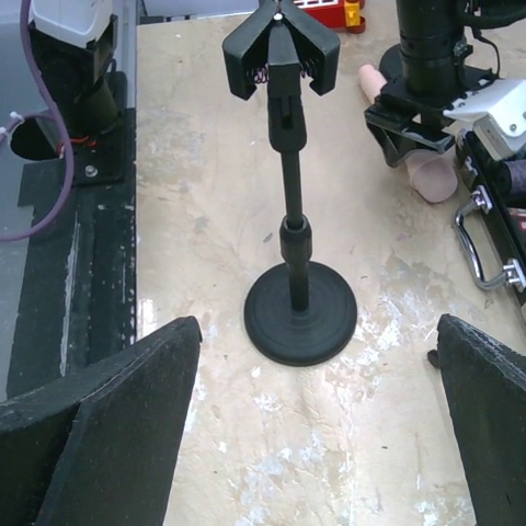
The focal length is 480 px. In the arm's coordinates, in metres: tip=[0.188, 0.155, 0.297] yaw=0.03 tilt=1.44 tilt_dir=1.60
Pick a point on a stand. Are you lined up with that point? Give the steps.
Stand: at (300, 306)
Spot straight below the gripper: (314, 509)
Offset right in the picture ~ -0.013 m
Offset up in the picture ~ 0.167 m
Picture right, in the arm's axes = (cos(yaw), sin(yaw)) = (cos(0.03), sin(0.03)) = (1.000, 0.030)
Picture up, in the arm's axes = (-sin(yaw), cos(yaw)) = (-0.030, 1.000)
Move = offset right * picture right + offset up * picture up = -0.013 * (1.000, 0.030) + 0.167 * (-0.030, 1.000) = (-0.018, 0.167) m
Target = tip + move = (0.188, 0.155) + (-0.018, 0.167) = (0.170, 0.322) m
Length of the move = sqrt((-0.018)**2 + 0.167**2) = 0.168 m
Lined up (within 0.02 m)? 0.168 >= 0.02, so no
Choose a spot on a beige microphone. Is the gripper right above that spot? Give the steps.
Beige microphone: at (430, 167)
Spot straight below the gripper: (314, 509)
Offset right in the picture ~ 0.128 m
Offset up in the picture ~ 0.334 m
Picture right, in the arm's axes = (cos(yaw), sin(yaw)) = (cos(0.03), sin(0.03)) = (1.000, 0.030)
Picture up, in the arm's axes = (-sin(yaw), cos(yaw)) = (-0.030, 1.000)
Move = offset right * picture right + offset up * picture up = 0.128 * (1.000, 0.030) + 0.334 * (-0.030, 1.000) = (0.118, 0.338) m
Target = tip + move = (0.188, 0.155) + (0.118, 0.338) = (0.306, 0.493) m
Length of the move = sqrt(0.118**2 + 0.338**2) = 0.358 m
Lined up (within 0.02 m)? 0.358 >= 0.02, so no
